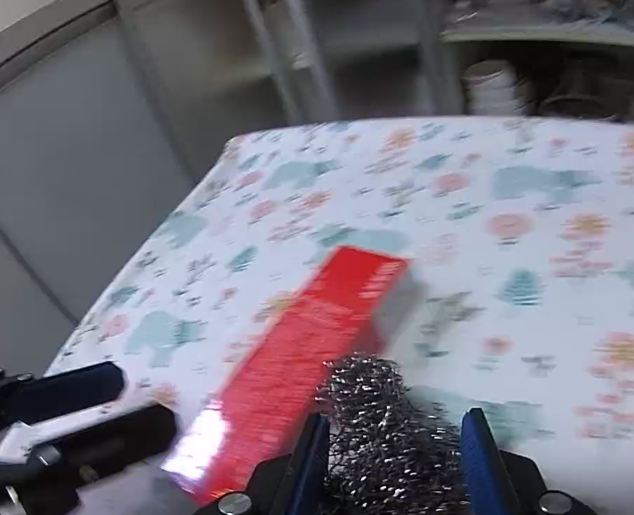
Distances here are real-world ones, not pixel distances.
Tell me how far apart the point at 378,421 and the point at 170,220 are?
0.29 meters

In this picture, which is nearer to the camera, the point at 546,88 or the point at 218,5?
the point at 218,5

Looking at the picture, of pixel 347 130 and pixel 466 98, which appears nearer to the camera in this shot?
pixel 347 130

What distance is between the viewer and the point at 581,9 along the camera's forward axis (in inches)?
26.96

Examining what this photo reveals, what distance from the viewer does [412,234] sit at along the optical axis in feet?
0.79

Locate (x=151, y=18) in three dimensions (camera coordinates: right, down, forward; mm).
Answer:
(-324, -447, 672)

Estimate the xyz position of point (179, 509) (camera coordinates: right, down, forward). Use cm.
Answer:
(-6.7, 10.8, 16.2)

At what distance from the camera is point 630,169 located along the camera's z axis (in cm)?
21.6

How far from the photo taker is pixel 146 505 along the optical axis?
0.17 meters

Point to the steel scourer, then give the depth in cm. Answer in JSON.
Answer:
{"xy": [386, 453], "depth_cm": 11.9}

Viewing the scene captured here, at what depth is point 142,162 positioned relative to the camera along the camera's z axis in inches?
28.43

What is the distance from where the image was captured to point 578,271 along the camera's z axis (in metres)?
0.18

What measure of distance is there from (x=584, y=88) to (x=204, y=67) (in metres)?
0.98

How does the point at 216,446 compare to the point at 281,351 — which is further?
the point at 281,351

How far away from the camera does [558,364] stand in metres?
0.15

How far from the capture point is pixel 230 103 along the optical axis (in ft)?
2.89

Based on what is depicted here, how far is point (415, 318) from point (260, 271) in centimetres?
10.9

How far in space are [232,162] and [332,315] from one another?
26.4cm
